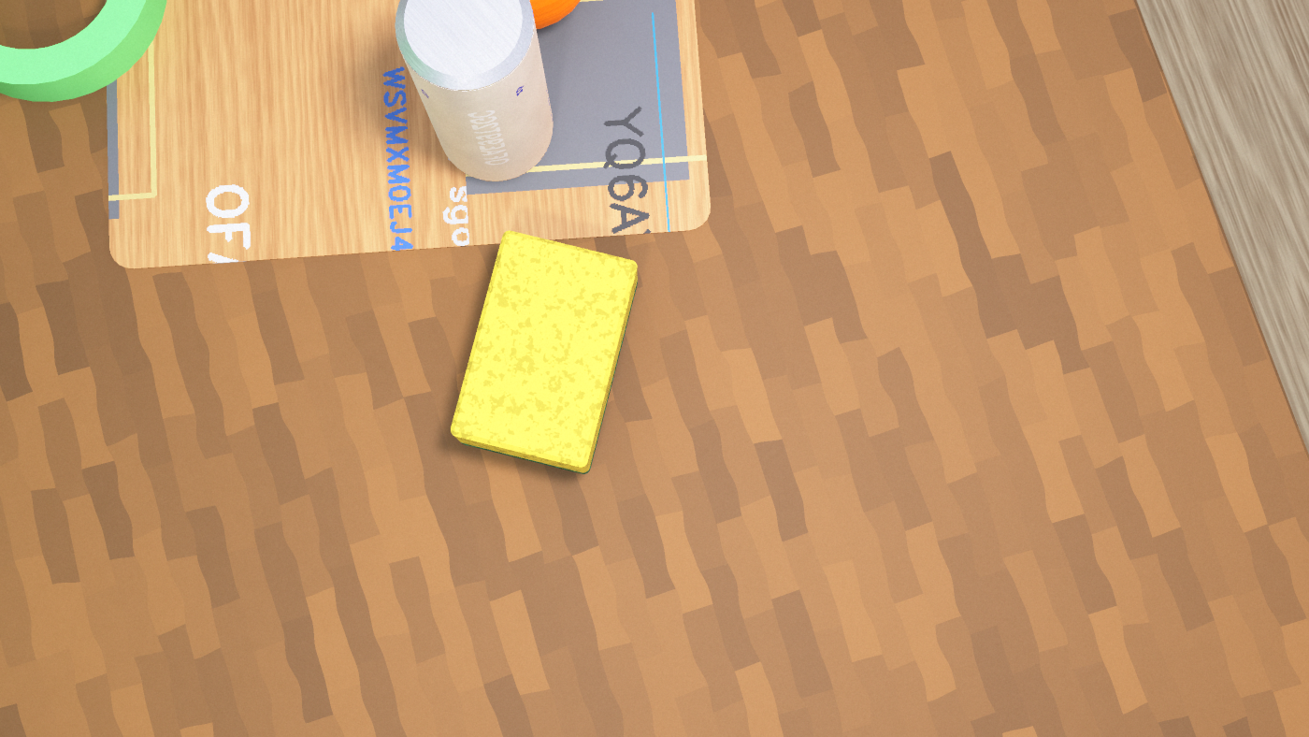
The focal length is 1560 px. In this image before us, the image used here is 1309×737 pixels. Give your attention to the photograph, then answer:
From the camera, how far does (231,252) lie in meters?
0.715

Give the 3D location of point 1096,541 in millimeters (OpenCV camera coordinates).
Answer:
(198, 77, 698)

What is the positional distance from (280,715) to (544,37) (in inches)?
13.01

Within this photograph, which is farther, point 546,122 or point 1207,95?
point 1207,95

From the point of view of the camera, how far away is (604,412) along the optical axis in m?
0.703

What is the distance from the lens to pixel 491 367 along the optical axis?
2.204 ft

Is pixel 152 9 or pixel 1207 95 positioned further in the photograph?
pixel 1207 95

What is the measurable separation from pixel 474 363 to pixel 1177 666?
0.337 meters

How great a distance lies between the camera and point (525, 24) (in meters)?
0.594

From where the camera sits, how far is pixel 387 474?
2.298 feet

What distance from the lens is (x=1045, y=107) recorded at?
28.71 inches

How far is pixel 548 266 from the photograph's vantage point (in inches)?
26.73

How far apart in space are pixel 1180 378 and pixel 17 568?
1.737 feet

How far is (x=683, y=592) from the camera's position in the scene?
2.274 feet

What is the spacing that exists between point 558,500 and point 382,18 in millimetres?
242

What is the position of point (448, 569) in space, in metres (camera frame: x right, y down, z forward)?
(-0.092, 0.089, 0.694)

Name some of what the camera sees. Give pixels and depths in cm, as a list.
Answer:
- sponge (545, 352): 67.3 cm
